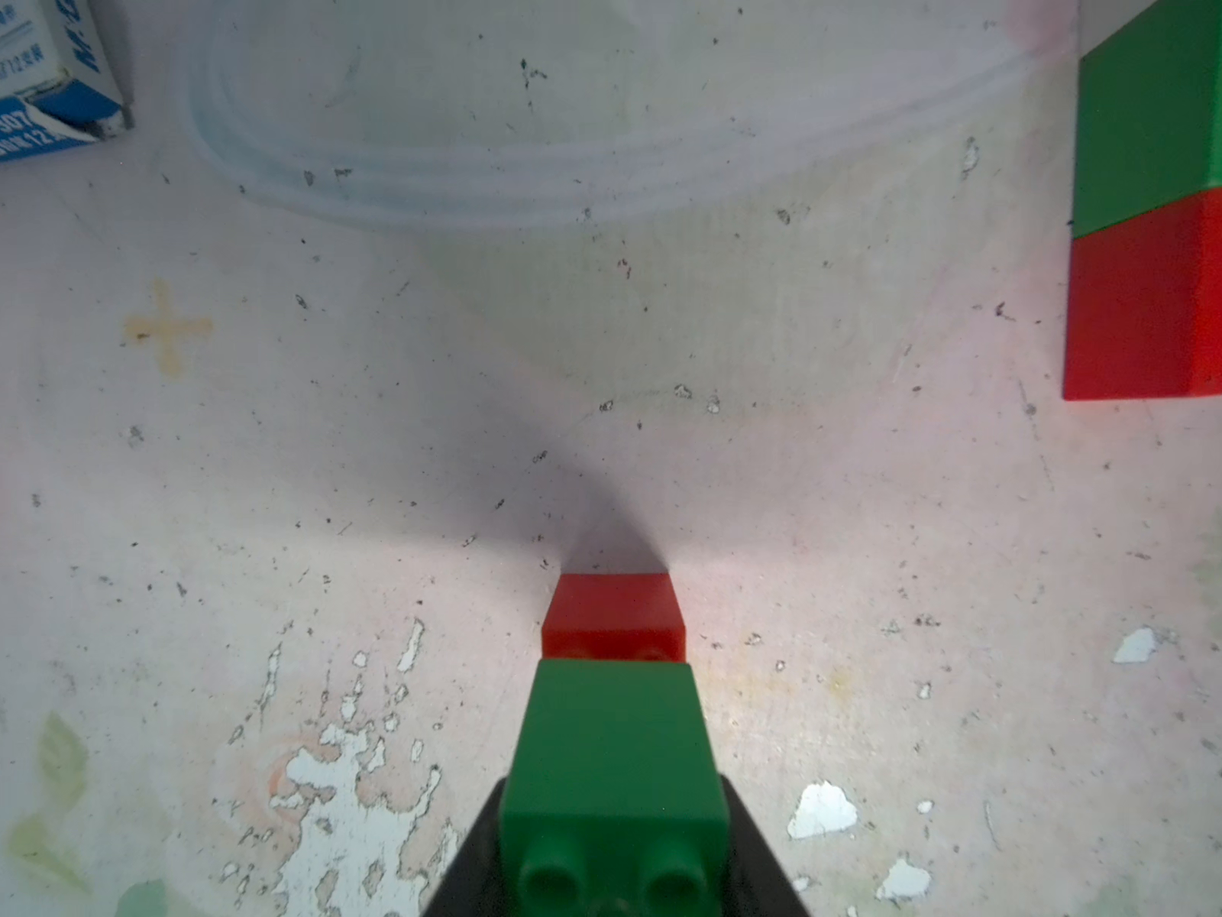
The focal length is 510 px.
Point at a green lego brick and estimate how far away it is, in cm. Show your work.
Pixel: (615, 813)
Opposite edges: (505, 788), (722, 788)
Size in the image = 722 - 505 = 217 px
Real size: about 3.0 cm
Depth = focal length * real size / size in the image = 510 * 3.0 / 217 = 7.1 cm
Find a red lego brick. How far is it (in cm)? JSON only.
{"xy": [1216, 291], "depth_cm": 10.5}
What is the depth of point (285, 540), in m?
0.148
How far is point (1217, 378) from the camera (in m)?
0.107
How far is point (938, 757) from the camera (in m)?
0.154
